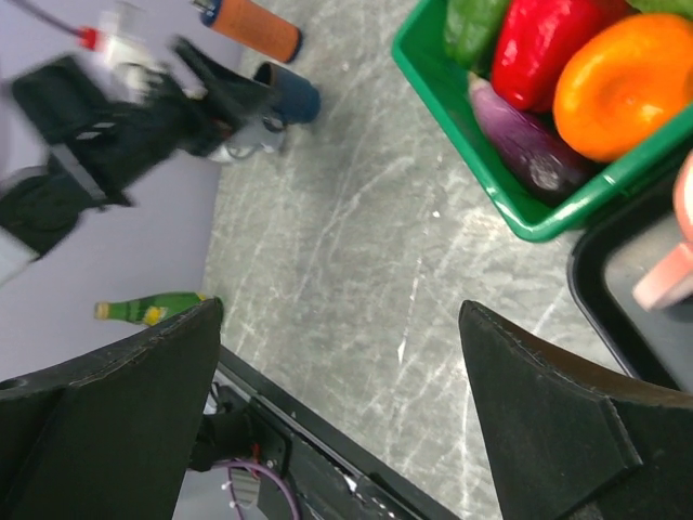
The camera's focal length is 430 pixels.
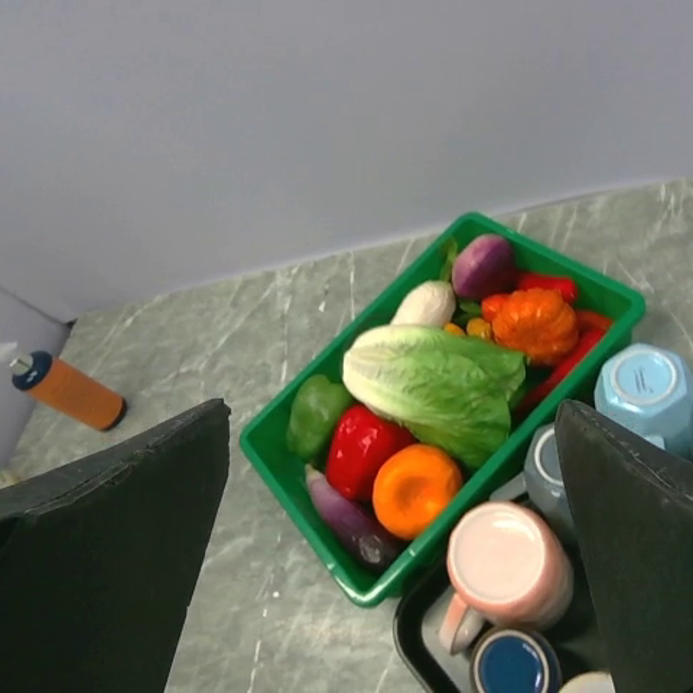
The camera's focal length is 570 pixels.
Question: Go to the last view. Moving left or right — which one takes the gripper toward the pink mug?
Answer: right

